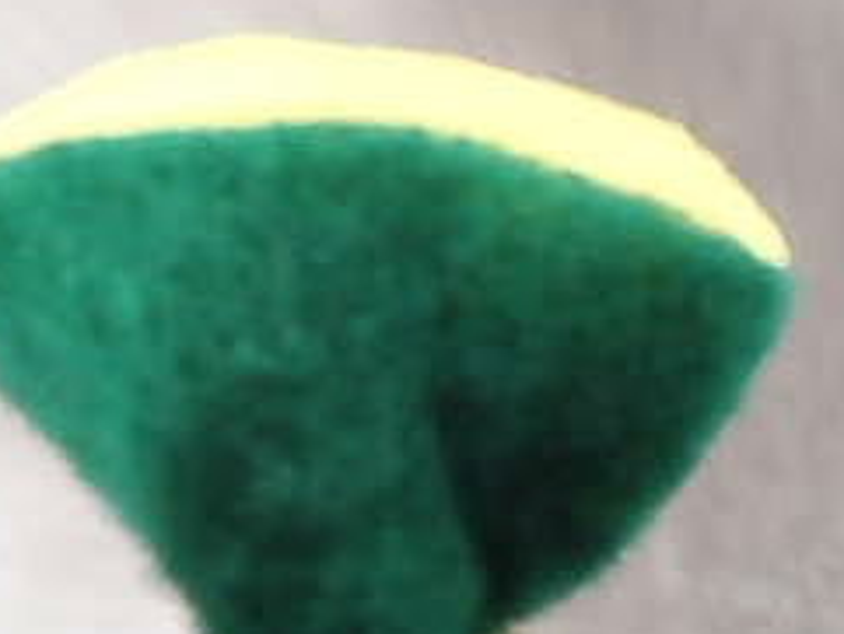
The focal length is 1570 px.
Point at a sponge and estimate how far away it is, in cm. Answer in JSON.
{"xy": [383, 327], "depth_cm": 9.8}
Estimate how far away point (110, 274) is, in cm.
9.9
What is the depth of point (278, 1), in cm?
18.0
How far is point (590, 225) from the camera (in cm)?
10.0
